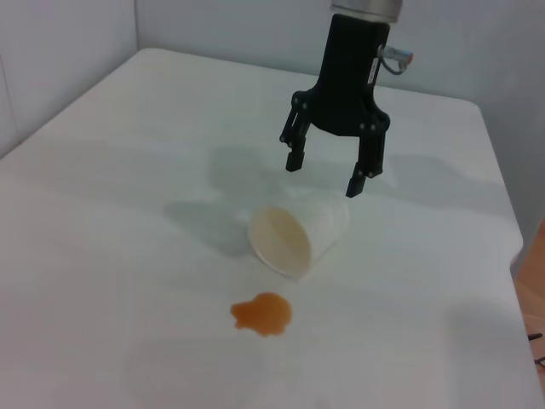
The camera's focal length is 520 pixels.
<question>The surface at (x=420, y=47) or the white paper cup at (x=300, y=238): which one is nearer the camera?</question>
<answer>The white paper cup at (x=300, y=238).</answer>
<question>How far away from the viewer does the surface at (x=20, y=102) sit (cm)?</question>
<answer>Approx. 64.1 centimetres.</answer>
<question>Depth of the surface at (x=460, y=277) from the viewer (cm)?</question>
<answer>Approx. 52.0 centimetres.</answer>
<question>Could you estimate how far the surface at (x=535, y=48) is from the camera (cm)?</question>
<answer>Approx. 82.7 centimetres.</answer>
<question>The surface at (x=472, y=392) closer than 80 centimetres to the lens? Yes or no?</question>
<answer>Yes.</answer>
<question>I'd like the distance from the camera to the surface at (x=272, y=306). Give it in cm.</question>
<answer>Approx. 45.9 centimetres.</answer>
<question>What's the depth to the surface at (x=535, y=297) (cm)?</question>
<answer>Approx. 172.8 centimetres.</answer>
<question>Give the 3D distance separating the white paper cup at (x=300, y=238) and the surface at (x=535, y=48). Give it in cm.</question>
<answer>Approx. 58.4 centimetres.</answer>
